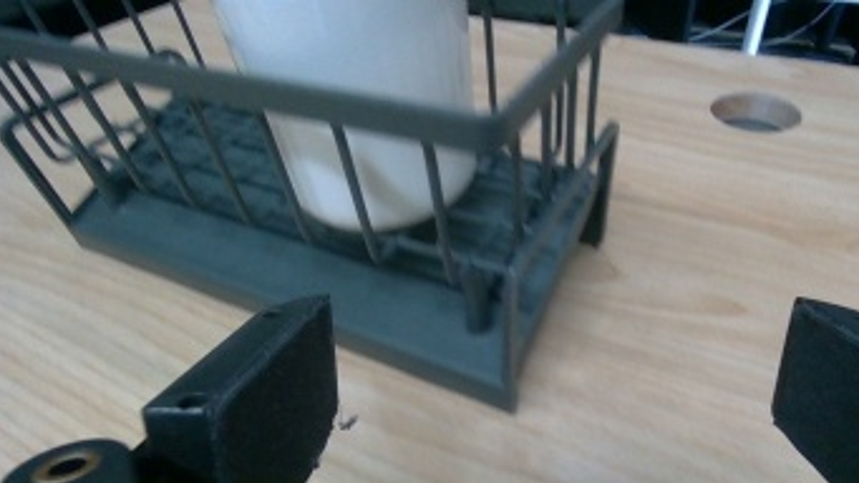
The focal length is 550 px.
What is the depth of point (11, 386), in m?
0.20
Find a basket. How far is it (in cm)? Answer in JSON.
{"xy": [255, 245], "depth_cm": 22.2}
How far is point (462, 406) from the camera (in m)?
0.19
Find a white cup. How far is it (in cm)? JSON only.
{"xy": [366, 46], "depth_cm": 13.4}
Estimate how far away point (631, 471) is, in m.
0.17
